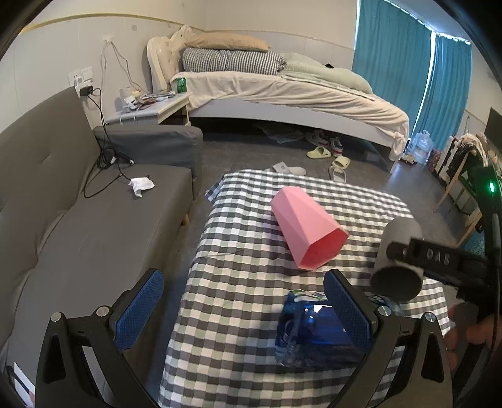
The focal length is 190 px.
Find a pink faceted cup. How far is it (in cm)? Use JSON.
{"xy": [306, 231], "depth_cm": 18.8}
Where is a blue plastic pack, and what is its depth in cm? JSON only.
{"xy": [314, 330], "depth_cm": 11.1}
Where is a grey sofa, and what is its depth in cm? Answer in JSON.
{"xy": [78, 220], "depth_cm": 50.0}
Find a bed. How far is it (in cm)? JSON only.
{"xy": [282, 91], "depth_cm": 115.0}
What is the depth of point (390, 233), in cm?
19.2
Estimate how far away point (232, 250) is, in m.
0.23
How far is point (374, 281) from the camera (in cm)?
18.1
